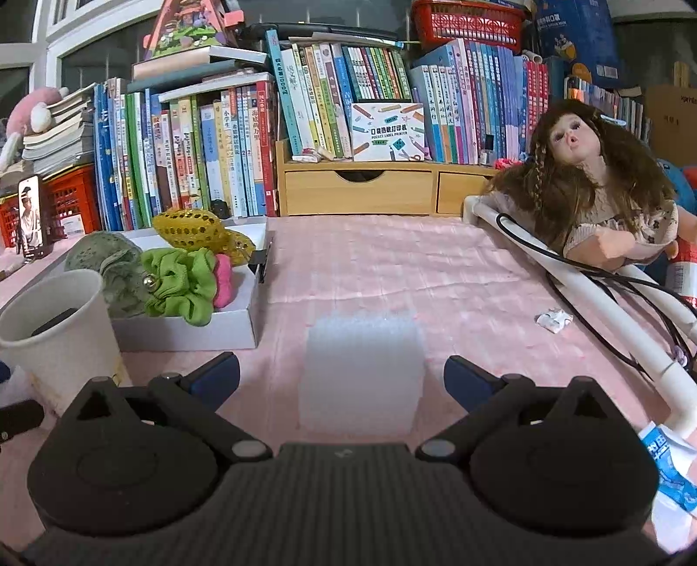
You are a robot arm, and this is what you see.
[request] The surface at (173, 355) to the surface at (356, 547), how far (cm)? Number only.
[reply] 22.7
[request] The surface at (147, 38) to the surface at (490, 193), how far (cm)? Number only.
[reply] 71.5
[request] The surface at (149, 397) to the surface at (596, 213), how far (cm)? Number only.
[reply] 36.3
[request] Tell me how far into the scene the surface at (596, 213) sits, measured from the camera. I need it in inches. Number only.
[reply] 9.7
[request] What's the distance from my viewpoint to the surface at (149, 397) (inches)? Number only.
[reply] 2.9
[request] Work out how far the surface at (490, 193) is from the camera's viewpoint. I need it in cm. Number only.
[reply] 40.8
